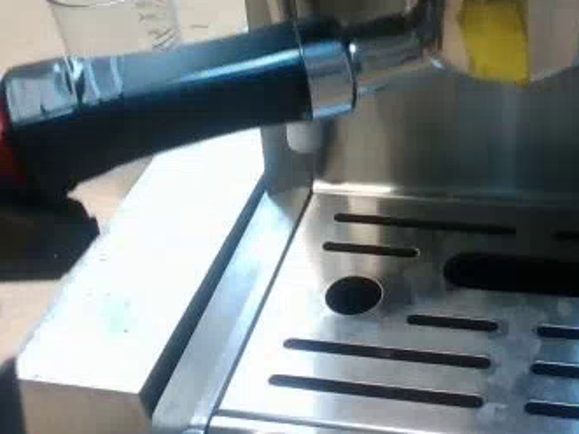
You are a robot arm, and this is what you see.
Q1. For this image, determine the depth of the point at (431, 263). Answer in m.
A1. 0.359 m

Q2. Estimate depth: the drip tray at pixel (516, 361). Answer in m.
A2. 0.319 m

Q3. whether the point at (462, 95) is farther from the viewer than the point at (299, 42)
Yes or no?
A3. Yes

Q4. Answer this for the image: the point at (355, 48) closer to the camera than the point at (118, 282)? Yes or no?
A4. Yes

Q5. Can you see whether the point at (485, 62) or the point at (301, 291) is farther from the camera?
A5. The point at (301, 291)

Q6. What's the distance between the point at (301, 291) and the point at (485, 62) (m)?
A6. 0.128 m

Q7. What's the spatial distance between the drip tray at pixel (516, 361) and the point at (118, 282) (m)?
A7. 0.147 m

